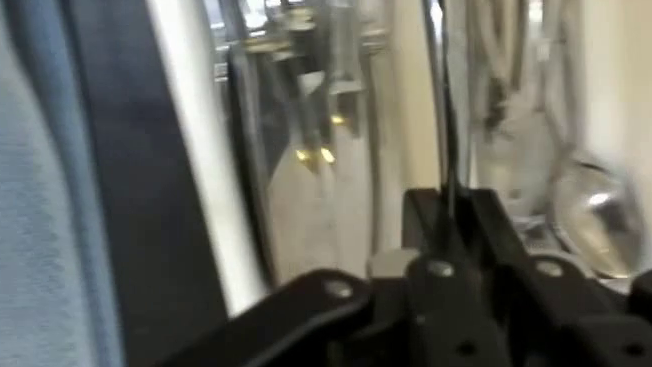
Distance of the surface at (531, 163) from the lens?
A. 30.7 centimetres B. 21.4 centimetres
A. 30.7 centimetres
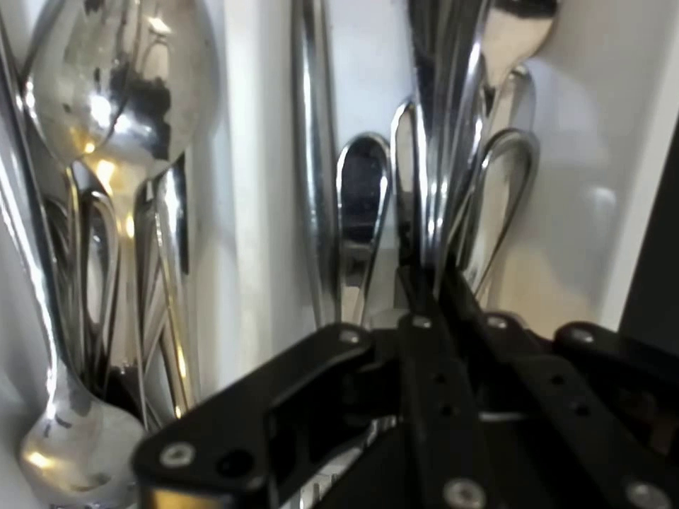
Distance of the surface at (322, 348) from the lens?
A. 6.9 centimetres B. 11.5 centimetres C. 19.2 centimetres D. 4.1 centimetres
B. 11.5 centimetres
